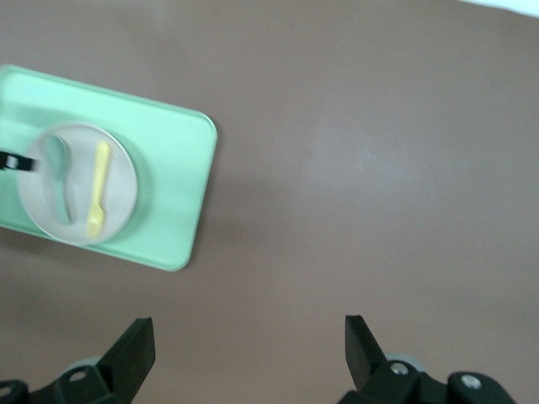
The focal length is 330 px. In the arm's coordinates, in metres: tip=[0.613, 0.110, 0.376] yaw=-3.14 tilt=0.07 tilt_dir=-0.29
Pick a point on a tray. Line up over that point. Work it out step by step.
Tray: at (176, 169)
Going straight down, the gripper lands at: (278, 217)
Offset right in the picture ~ -0.165 m
Offset up in the picture ~ 0.080 m
Picture right, in the arm's axes = (cos(yaw), sin(yaw)) = (cos(-3.14), sin(-3.14)) = (-1.000, -0.002)
Picture up, in the arm's axes = (-sin(yaw), cos(yaw)) = (0.002, -1.000)
Move = offset right * picture right + offset up * picture up = -0.165 * (-1.000, -0.002) + 0.080 * (0.002, -1.000) = (0.165, -0.080) m
Target = tip + move = (0.613, 0.110) + (0.165, -0.080) = (0.778, 0.030) m
Distance to move = sqrt(0.165**2 + (-0.080)**2) = 0.183 m
Already lined up (within 0.02 m)? 0.183 >= 0.02, so no
